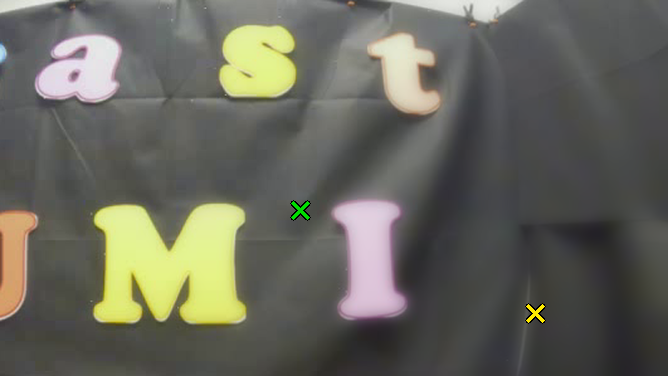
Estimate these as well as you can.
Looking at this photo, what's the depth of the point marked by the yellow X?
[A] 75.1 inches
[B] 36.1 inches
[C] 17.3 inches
B
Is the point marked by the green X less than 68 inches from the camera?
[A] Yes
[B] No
A
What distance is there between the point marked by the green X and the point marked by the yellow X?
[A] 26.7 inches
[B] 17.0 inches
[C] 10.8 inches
A
